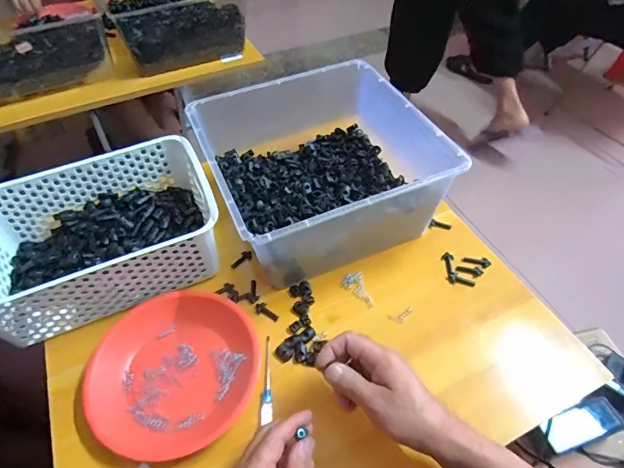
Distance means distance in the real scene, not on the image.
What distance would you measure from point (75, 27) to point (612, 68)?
1.767 m

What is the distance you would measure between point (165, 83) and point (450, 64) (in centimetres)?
122.4

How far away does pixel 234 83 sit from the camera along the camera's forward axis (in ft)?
6.152

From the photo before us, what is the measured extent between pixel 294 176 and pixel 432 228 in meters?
0.227

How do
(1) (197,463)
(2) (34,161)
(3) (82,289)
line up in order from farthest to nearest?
(2) (34,161) > (3) (82,289) > (1) (197,463)

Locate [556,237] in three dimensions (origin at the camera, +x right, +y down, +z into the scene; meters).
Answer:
(0.884, 0.011, 1.522)

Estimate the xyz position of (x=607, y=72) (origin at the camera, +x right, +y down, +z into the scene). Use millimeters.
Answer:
(1118, -610, 1593)

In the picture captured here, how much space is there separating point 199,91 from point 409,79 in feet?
2.932

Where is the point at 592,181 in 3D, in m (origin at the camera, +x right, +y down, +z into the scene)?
(0.905, -0.170, 1.358)

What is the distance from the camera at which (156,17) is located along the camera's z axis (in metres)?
1.018

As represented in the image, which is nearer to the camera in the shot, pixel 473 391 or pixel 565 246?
pixel 473 391

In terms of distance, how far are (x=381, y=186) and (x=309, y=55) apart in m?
1.648

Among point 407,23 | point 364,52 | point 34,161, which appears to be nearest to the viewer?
point 407,23

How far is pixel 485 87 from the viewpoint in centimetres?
165.9

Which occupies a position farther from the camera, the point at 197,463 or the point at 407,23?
the point at 407,23

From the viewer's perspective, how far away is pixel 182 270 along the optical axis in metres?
0.547

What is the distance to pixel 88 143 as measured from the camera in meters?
1.512

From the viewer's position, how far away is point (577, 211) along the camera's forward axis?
1.428 m

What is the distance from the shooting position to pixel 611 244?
1.414m

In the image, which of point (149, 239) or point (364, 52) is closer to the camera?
point (149, 239)

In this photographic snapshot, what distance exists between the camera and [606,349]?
0.765m

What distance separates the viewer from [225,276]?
1.969ft
